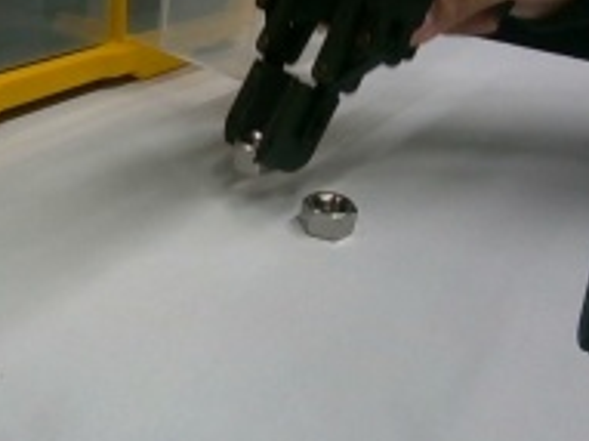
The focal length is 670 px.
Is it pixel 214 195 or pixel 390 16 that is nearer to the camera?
pixel 390 16

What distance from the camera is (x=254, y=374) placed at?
207mm

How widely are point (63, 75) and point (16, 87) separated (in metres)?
0.034

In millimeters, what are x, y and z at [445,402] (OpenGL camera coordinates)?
(44, -54, -213)

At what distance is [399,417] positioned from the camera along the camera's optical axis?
20.3 cm

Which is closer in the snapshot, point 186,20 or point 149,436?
point 149,436

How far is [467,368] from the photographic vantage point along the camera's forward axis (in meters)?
0.227

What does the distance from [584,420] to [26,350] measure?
0.556 feet

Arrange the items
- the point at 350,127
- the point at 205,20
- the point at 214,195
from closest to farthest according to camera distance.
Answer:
the point at 214,195
the point at 205,20
the point at 350,127

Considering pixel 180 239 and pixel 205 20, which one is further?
pixel 205 20

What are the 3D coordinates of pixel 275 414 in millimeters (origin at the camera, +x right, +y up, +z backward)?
(-6, -55, -195)

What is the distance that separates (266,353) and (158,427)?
0.151 feet

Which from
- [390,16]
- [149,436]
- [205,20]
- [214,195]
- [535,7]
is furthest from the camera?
[205,20]

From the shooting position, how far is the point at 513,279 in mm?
279

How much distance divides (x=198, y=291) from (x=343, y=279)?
0.187 ft

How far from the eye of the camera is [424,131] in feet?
1.334

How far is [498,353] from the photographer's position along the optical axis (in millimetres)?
238

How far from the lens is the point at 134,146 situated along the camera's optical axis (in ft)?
1.089

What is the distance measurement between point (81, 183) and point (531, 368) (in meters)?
0.192

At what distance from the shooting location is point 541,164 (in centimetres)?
38.5

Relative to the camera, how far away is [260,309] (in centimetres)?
23.5

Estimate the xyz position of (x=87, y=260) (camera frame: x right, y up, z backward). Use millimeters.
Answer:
(-78, -15, -243)

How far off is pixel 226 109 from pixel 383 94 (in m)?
0.116
